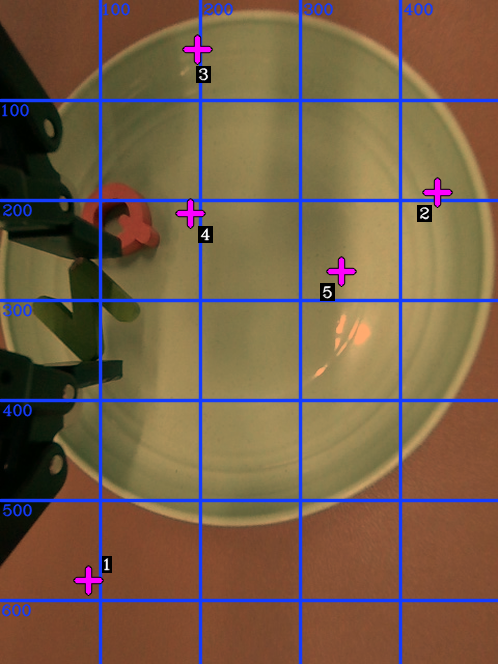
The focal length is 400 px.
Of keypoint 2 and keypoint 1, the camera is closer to keypoint 2.
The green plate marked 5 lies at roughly 0.164 meters from the camera.
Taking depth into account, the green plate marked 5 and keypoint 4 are 0.072 meters apart.
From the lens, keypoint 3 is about 0.165 meters away.
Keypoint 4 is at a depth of 0.180 meters.
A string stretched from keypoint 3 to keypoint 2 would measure 0.114 meters.
